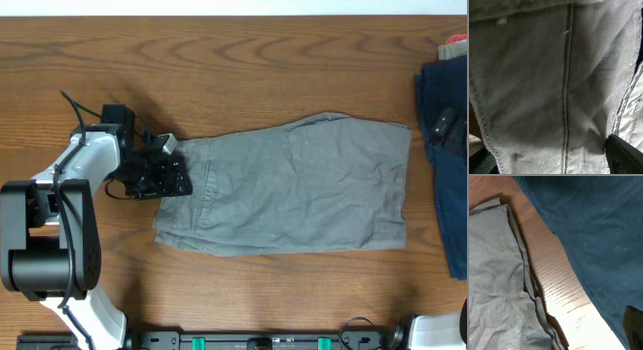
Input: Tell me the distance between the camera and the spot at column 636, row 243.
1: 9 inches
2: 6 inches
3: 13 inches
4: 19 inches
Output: 1: 9 inches
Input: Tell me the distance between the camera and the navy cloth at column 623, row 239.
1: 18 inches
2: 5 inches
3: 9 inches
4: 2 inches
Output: 3: 9 inches
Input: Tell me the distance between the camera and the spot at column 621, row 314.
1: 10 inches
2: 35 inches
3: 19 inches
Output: 1: 10 inches
